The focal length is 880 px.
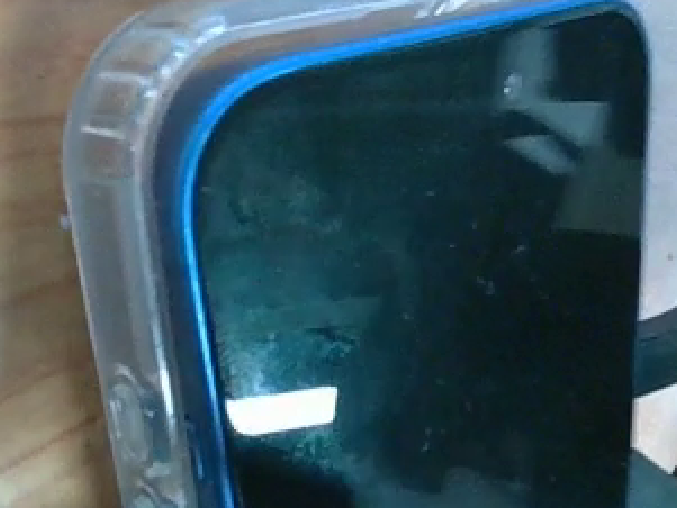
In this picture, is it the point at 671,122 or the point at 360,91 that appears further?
the point at 671,122

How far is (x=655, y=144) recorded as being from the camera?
0.903 ft

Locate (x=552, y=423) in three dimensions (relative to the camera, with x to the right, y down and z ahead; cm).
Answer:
(2.7, 2.2, 11.3)

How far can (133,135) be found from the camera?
72mm

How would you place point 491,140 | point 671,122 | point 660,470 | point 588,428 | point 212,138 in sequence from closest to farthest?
1. point 212,138
2. point 491,140
3. point 588,428
4. point 660,470
5. point 671,122

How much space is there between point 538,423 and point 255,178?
0.056 metres

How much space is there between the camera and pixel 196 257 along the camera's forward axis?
0.236 feet

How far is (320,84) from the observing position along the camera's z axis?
0.077m

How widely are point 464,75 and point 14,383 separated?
0.052 m

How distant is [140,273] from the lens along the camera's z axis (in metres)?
0.074

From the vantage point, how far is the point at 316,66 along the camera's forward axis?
0.077 metres

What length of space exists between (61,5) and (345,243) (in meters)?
0.033

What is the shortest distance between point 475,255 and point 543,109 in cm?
1.8

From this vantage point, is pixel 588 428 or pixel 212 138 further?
pixel 588 428

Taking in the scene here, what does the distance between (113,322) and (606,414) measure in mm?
73

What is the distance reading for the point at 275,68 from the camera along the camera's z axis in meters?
0.074

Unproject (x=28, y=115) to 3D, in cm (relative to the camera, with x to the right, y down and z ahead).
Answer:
(-2.7, -1.2, 7.5)

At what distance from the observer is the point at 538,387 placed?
0.109m

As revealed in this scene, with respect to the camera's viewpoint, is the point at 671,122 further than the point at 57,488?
Yes

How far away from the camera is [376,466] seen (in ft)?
0.296

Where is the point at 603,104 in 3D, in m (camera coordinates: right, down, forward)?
(0.031, -0.018, 0.107)

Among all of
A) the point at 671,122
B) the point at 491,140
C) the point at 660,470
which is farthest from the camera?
the point at 671,122
